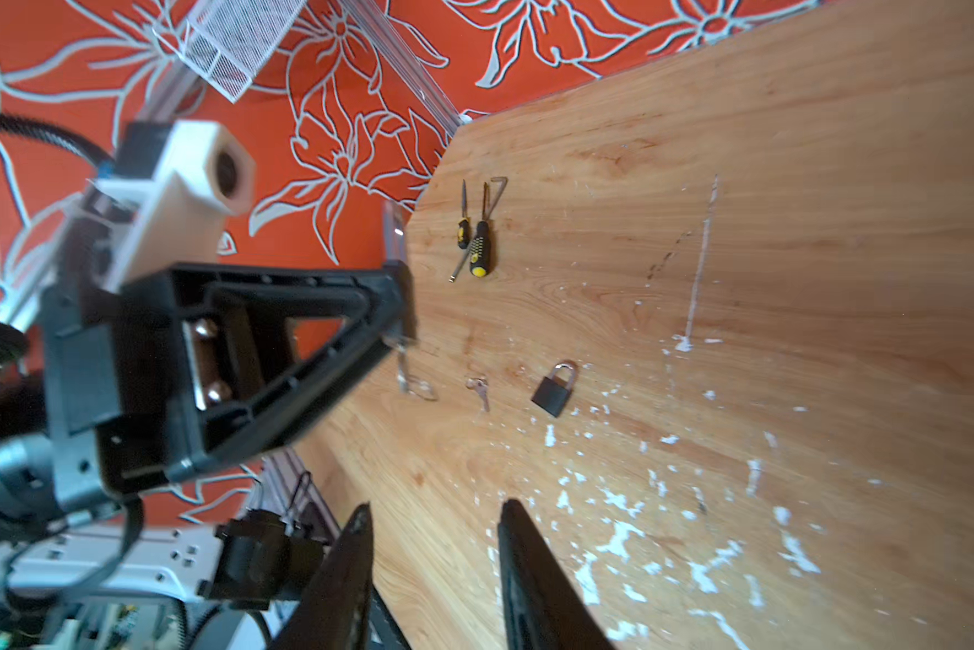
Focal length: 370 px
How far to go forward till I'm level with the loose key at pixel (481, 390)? approx. 29.5 cm
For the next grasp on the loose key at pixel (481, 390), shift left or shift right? right
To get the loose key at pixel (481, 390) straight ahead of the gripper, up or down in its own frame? down
